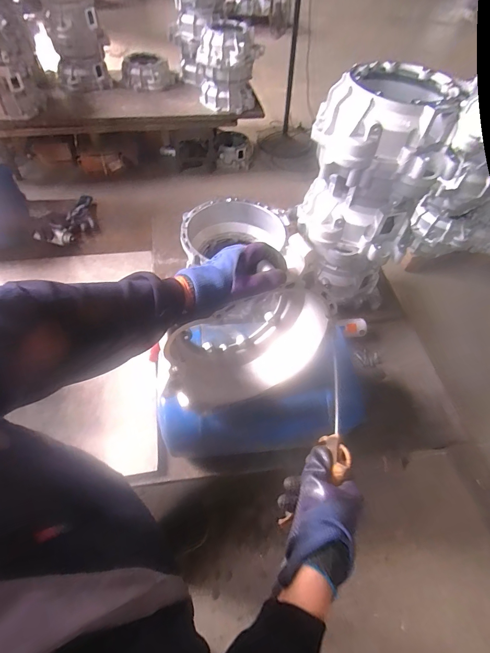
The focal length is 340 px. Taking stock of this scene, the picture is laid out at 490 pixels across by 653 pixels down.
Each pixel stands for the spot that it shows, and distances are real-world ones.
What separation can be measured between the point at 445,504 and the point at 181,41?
270.8 centimetres

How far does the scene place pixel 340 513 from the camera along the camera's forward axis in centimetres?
34.8

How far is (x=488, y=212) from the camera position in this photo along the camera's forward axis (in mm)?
1775

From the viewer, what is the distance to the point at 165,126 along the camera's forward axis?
6.925 ft

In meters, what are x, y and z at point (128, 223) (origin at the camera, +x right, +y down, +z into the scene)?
(-0.481, -0.425, 1.416)

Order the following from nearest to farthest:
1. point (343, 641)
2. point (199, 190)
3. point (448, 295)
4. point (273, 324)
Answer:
point (273, 324)
point (343, 641)
point (448, 295)
point (199, 190)

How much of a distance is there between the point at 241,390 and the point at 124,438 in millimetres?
368

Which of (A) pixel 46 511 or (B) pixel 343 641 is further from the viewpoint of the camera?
(B) pixel 343 641

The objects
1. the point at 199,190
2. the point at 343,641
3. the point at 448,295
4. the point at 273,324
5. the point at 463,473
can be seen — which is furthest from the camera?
the point at 199,190

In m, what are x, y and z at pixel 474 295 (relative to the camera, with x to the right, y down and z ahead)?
(1.224, -0.163, 1.834)

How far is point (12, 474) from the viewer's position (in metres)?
0.196

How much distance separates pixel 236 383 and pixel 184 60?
228.5 centimetres

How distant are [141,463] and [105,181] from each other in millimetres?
2078

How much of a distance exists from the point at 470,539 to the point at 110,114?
8.721ft

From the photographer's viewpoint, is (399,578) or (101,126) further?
(101,126)

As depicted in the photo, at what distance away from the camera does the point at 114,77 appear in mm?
2238

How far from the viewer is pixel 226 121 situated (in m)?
2.079

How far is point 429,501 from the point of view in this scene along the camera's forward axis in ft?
4.278

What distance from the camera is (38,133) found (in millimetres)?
1970

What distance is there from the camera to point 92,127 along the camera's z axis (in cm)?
198.4

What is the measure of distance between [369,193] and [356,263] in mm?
207

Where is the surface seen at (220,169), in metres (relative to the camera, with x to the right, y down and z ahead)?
(-0.167, -1.082, 2.370)

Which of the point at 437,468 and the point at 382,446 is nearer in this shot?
the point at 382,446
